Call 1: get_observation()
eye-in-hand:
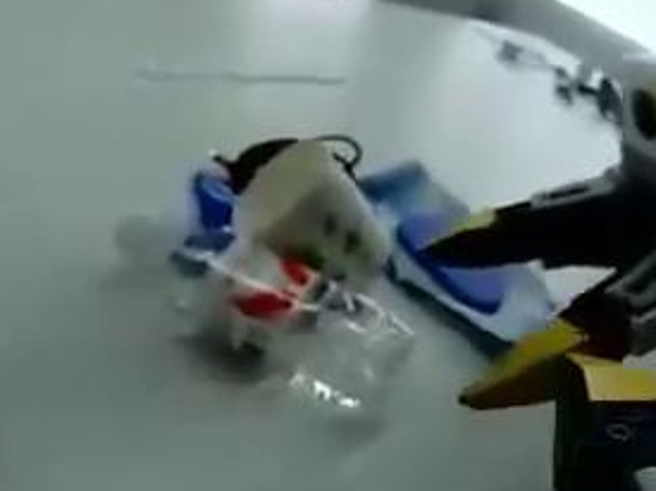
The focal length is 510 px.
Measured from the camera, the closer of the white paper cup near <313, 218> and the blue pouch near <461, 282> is the white paper cup.
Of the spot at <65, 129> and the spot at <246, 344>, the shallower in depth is the spot at <246, 344>.
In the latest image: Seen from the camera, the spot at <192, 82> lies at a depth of 54 cm.
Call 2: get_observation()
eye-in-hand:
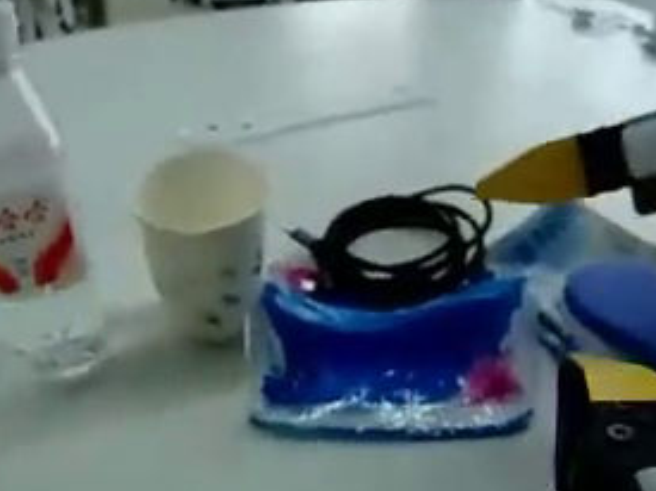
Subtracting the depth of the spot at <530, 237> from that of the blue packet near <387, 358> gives -7 cm.
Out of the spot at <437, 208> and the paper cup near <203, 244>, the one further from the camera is the spot at <437, 208>.
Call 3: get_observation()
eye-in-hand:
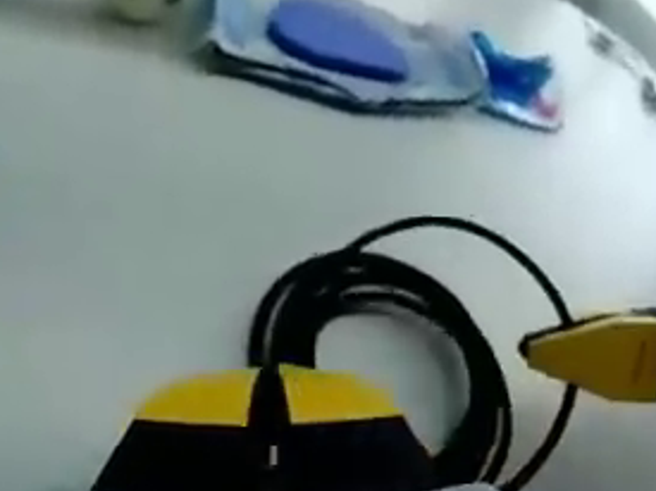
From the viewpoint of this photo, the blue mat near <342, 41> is 31 cm away.
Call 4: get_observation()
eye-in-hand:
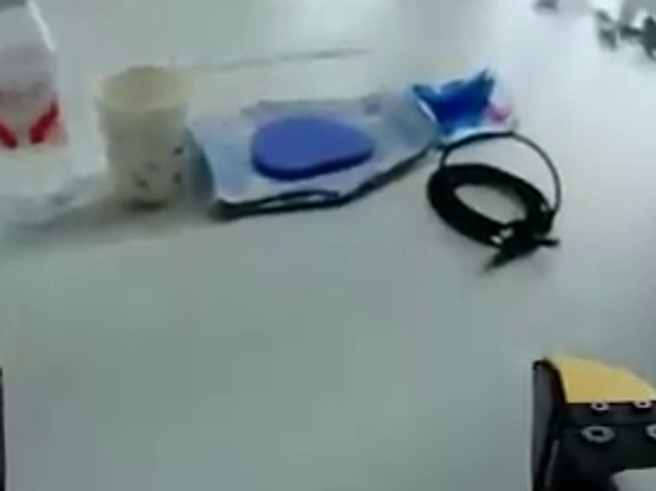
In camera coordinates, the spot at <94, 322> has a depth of 26 cm.
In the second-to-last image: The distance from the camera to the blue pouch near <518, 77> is 42 cm.
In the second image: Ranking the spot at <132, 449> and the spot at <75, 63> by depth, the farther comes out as the spot at <75, 63>.
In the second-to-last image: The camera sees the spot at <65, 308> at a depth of 14 cm.
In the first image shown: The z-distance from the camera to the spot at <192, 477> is 22 cm.
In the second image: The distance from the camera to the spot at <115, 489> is 18 cm.
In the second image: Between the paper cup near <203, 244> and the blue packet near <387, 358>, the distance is 10 cm.
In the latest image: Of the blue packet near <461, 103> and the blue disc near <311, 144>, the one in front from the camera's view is the blue disc.
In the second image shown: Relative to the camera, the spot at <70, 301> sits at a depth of 20 cm.
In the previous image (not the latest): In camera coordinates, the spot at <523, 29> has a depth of 68 cm.
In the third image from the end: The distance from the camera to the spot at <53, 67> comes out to 64 cm.
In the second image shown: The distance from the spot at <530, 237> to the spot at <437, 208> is 7 cm.
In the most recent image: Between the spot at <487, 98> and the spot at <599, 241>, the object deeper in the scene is the spot at <487, 98>.
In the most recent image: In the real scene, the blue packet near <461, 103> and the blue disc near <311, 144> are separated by 19 cm, point to point.
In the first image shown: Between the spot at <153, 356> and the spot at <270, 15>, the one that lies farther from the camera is the spot at <270, 15>.
